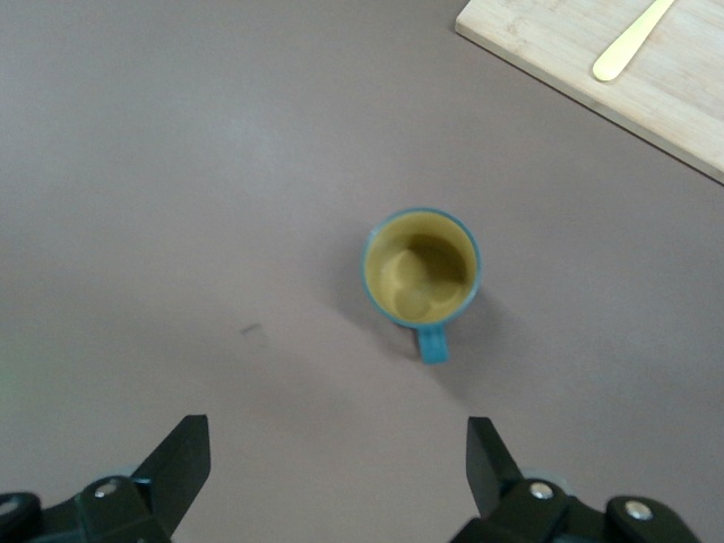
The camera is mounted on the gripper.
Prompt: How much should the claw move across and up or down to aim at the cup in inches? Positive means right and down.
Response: [2.3, -2.3]

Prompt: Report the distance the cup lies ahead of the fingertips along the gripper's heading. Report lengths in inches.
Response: 8.7

